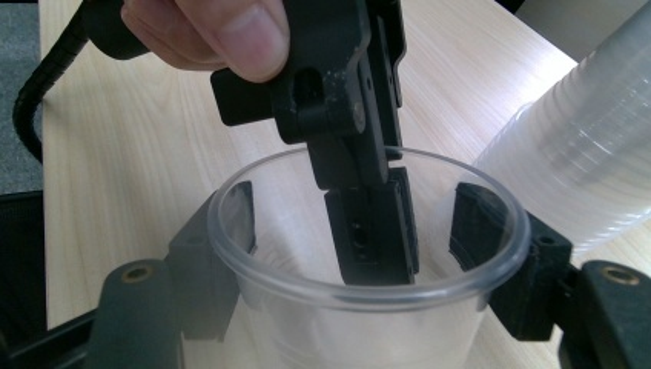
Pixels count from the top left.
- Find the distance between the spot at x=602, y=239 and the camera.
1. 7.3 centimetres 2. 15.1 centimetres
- 2
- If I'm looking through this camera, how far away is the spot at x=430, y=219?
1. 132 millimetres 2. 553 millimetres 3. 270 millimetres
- 1
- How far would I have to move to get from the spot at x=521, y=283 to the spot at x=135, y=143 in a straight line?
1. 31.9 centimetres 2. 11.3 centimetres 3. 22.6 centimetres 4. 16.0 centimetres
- 3
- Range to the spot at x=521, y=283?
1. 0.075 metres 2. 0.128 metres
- 1
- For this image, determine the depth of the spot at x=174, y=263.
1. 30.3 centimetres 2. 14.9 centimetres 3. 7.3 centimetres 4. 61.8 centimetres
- 3
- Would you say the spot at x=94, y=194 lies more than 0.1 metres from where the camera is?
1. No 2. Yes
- 2
